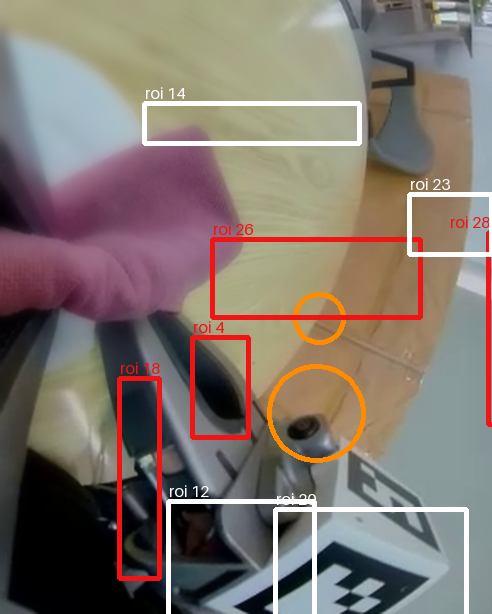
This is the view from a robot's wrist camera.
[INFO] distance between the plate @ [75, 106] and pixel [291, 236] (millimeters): 240
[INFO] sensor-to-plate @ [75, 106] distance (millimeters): 70
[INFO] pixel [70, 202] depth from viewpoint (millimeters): 93
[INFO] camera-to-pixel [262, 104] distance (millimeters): 162
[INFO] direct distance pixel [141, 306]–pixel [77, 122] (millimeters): 87
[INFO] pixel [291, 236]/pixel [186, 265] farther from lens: pixel [291, 236]
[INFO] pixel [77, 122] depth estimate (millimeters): 74
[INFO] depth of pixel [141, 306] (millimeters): 107
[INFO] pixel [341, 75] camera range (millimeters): 235
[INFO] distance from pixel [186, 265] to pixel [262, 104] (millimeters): 148
